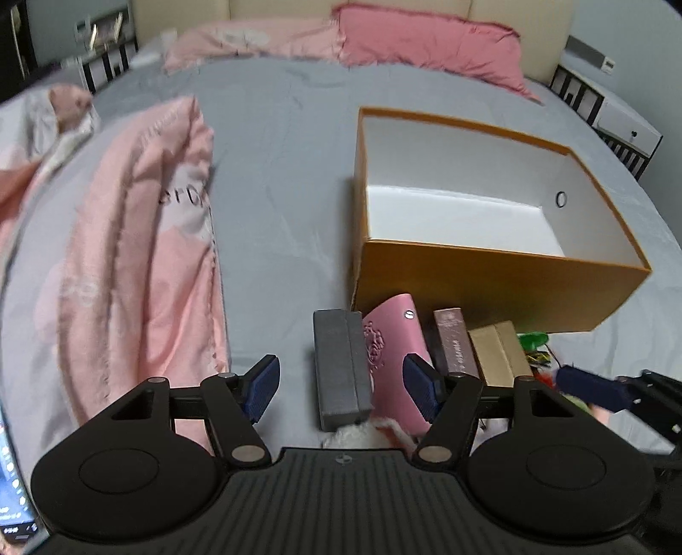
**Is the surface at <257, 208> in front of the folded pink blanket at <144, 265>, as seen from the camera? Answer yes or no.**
no

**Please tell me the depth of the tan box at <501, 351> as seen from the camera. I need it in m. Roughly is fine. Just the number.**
0.22

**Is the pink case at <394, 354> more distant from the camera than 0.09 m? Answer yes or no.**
yes

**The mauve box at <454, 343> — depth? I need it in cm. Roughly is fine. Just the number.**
23

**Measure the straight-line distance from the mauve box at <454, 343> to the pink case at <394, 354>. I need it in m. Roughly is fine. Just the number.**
0.05

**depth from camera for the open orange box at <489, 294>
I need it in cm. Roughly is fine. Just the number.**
23

